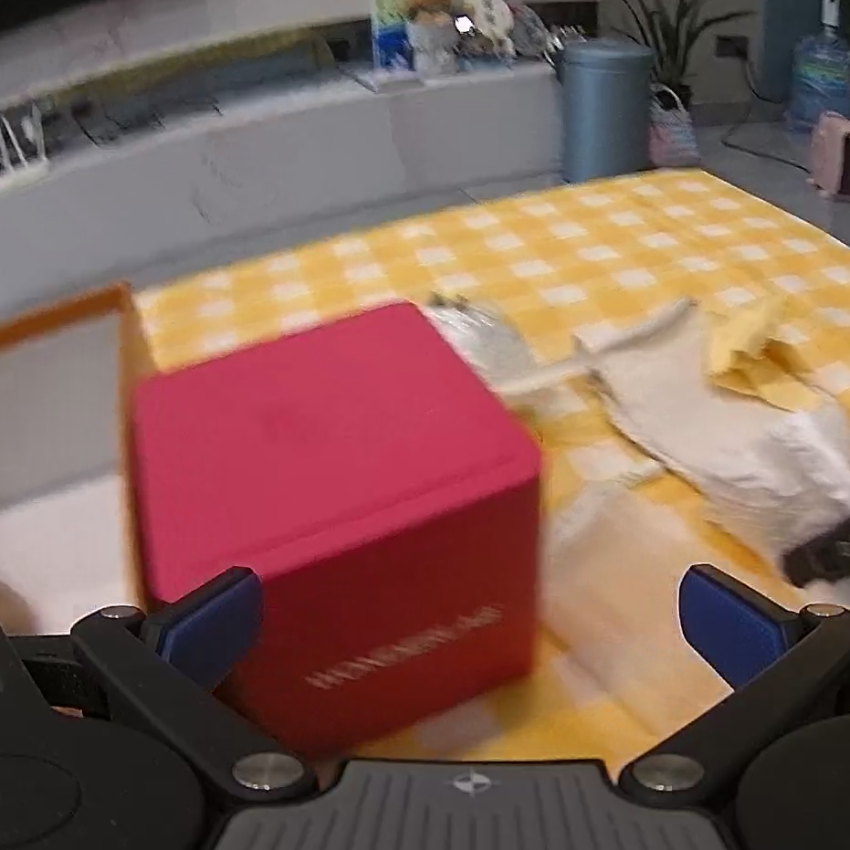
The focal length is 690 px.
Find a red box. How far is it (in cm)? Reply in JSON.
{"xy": [348, 462], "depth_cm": 20.0}
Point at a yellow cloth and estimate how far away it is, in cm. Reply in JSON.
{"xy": [566, 260], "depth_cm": 53.8}
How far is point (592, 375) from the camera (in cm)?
40.3
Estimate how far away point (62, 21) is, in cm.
130.4
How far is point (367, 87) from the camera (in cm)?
162.8
